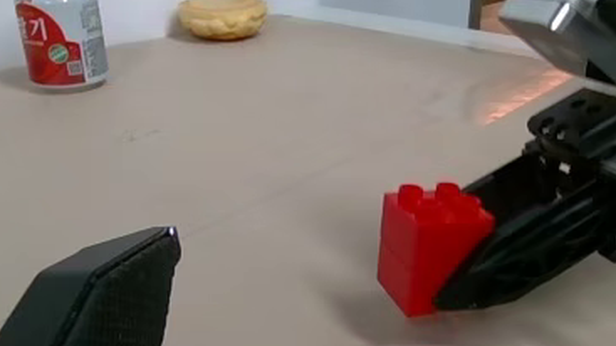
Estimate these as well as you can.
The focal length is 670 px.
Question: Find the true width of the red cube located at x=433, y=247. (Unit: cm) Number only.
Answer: 4

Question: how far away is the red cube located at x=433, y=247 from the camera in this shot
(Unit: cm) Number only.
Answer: 23

